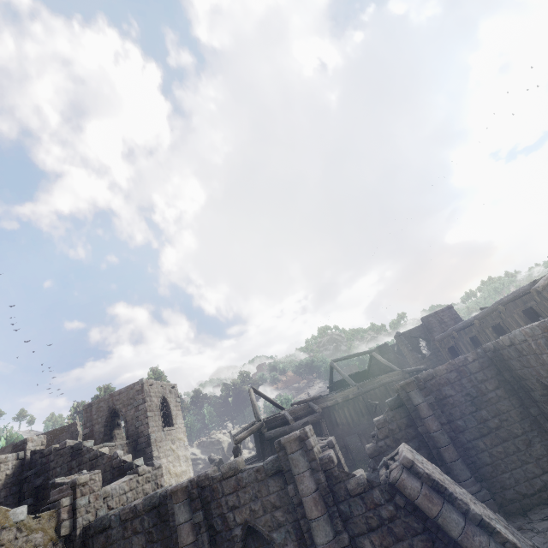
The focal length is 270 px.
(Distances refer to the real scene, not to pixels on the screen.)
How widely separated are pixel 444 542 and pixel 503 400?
25.4ft

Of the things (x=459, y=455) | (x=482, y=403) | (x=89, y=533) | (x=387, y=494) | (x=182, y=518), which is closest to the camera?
(x=387, y=494)

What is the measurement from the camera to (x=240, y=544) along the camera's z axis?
940 cm

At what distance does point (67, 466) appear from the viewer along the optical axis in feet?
57.0

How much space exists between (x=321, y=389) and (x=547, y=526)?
2888 inches

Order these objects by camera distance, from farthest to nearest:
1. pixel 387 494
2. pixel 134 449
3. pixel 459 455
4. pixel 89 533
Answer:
pixel 134 449
pixel 459 455
pixel 89 533
pixel 387 494

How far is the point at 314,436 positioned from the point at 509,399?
31.5ft

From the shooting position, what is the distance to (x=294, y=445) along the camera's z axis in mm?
9609

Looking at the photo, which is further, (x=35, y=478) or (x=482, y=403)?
(x=35, y=478)

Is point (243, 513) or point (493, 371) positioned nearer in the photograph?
point (243, 513)

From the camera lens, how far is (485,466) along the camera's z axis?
476 inches

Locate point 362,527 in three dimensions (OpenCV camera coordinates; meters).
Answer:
(2.80, 8.01, 8.67)

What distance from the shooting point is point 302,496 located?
8.99 meters

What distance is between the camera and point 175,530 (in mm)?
9828

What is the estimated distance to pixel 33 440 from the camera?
1906 centimetres

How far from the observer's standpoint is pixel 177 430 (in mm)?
26578

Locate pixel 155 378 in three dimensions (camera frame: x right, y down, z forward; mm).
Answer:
(-23656, 20752, 54656)

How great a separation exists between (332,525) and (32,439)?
70.8 ft

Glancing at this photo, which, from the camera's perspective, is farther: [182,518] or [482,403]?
[482,403]

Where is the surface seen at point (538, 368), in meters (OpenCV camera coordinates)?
(10.43, 3.74, 10.82)

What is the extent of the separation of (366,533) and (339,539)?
90 cm

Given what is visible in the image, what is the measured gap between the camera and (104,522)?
10.7m

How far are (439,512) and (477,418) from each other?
265 inches
